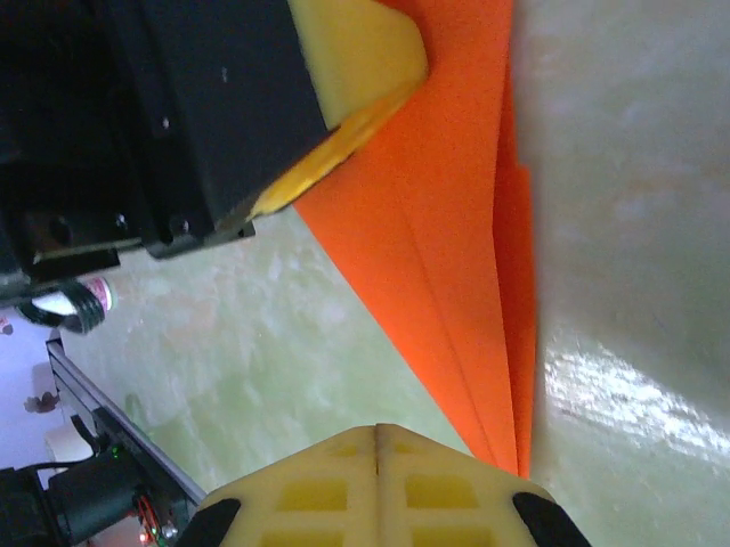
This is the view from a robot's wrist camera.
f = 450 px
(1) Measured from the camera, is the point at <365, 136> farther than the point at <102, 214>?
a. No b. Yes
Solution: b
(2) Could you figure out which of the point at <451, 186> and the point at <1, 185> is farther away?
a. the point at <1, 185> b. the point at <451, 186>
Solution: b
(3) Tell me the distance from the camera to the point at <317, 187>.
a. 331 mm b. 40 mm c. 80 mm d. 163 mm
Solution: d
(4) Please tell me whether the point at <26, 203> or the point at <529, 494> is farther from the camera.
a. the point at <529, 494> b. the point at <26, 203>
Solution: b
